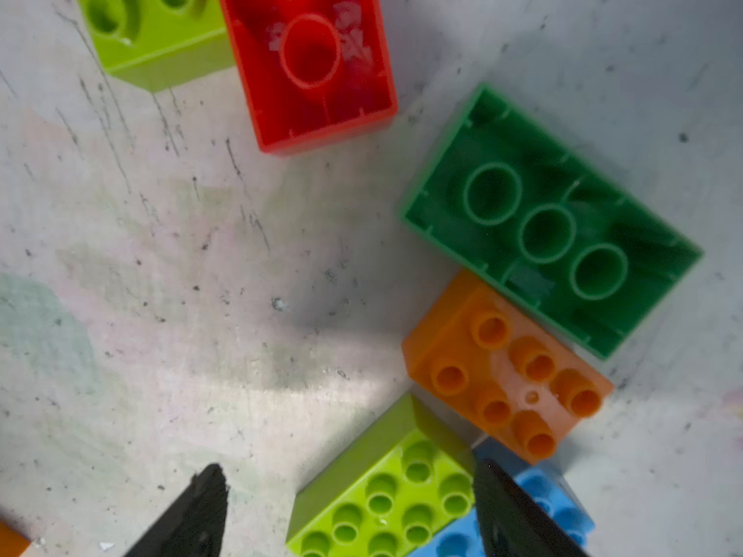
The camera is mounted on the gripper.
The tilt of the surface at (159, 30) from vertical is 87 degrees.
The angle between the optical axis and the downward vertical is 15 degrees.
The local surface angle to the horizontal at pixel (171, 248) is 0 degrees.
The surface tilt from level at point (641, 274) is 62 degrees.
